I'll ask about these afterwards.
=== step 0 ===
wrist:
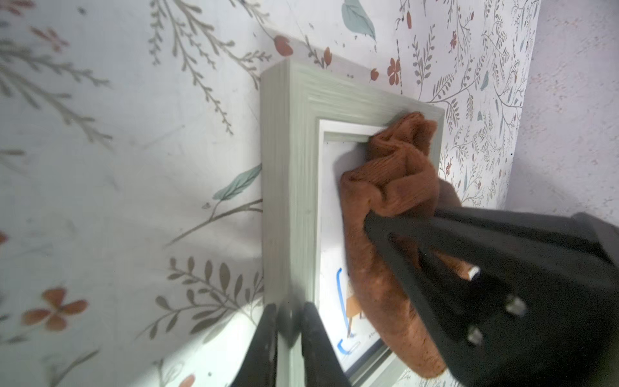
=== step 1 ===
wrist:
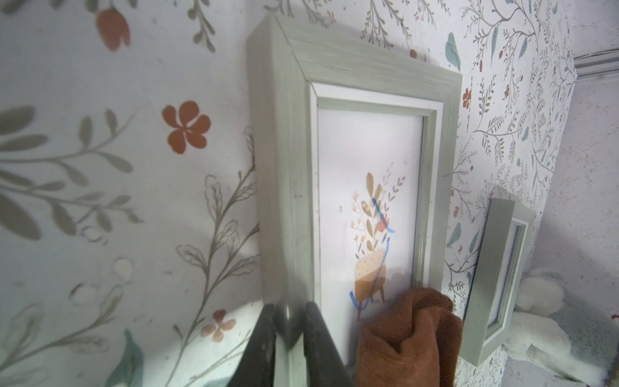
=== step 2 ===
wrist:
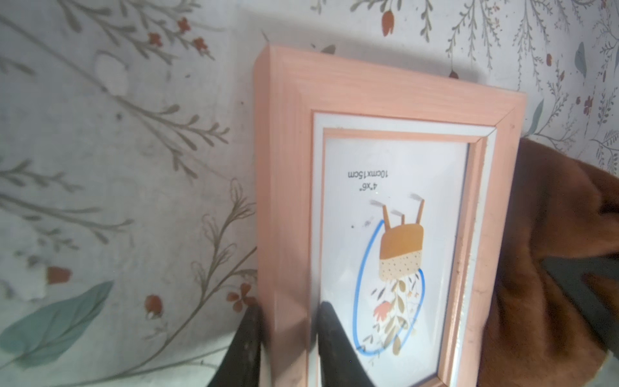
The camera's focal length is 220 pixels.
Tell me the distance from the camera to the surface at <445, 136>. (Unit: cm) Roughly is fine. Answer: 10
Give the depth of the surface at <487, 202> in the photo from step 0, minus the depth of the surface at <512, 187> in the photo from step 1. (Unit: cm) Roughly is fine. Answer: 5
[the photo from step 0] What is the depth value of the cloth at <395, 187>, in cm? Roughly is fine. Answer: 11
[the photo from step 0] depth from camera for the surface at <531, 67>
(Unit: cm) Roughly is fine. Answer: 41
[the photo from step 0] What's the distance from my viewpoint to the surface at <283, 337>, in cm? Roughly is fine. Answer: 9
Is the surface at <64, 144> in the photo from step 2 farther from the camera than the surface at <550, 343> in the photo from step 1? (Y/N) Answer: N
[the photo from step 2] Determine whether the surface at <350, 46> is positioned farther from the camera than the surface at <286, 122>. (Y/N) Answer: Y
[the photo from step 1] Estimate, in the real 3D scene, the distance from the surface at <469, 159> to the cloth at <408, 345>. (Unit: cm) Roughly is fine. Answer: 19
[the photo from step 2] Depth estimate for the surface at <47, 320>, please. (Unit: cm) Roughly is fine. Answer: 7
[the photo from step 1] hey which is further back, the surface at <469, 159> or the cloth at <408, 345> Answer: surface at <469, 159>
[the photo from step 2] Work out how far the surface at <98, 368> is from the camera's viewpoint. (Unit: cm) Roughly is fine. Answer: 7
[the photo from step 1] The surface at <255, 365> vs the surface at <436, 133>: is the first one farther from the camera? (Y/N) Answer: N
